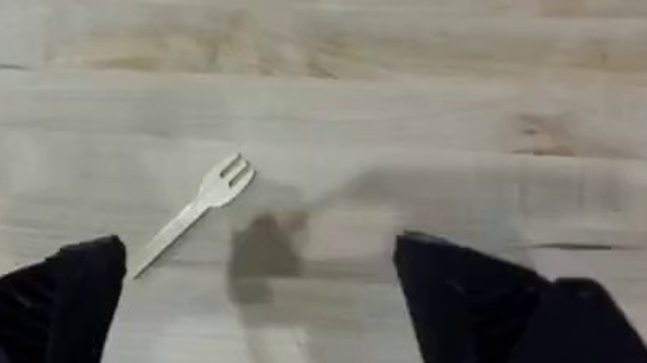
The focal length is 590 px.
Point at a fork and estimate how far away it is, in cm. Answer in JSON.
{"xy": [232, 174], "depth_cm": 40.3}
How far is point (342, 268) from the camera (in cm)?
39.6
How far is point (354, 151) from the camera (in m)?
0.398
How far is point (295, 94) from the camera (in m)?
0.403
